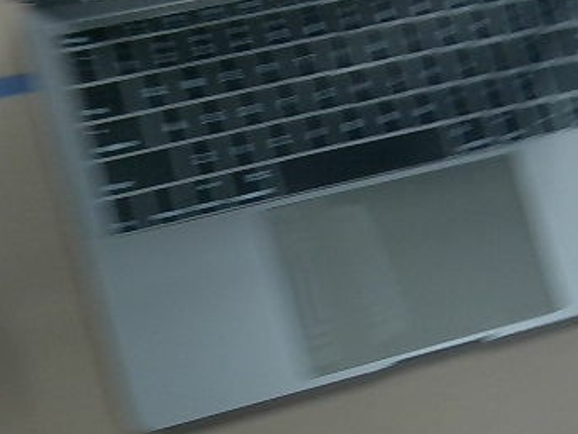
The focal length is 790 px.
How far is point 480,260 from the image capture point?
15.70 inches

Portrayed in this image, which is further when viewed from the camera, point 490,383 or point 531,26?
point 531,26

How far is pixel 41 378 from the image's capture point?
0.37 metres

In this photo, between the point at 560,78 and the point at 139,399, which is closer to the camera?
the point at 139,399

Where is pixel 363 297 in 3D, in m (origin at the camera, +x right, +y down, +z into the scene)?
(0.037, 0.040, 0.390)

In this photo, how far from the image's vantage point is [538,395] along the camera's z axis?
1.276ft

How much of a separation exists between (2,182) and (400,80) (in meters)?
0.20

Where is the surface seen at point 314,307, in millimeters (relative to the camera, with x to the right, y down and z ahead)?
(13, 45, 386)

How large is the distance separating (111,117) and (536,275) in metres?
0.23

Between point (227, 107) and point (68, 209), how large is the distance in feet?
0.30

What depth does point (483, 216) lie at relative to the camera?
1.323 ft

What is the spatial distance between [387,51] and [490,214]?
0.327 ft

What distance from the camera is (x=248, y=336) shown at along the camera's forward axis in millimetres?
381

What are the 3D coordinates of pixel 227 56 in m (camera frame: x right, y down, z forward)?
(-0.031, -0.080, 0.406)

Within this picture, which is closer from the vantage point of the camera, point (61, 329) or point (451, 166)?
point (61, 329)

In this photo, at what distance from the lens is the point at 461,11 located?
42.3 centimetres

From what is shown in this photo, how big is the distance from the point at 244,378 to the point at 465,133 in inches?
6.66

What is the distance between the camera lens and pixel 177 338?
37.7cm

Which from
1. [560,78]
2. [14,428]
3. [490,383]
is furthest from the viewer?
[560,78]

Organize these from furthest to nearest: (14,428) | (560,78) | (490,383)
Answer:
(560,78) > (490,383) > (14,428)

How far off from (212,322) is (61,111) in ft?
0.42

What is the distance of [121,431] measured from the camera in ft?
1.21

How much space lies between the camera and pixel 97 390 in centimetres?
37.1
